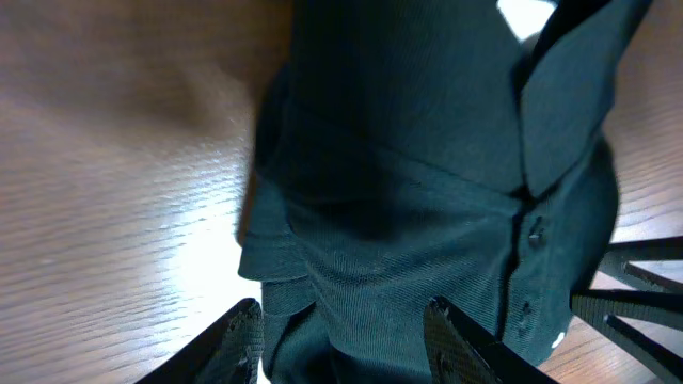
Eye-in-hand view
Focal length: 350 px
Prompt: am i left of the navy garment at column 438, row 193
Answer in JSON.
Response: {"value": true}

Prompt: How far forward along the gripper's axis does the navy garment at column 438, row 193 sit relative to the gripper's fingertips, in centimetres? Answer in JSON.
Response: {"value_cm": 4.6}

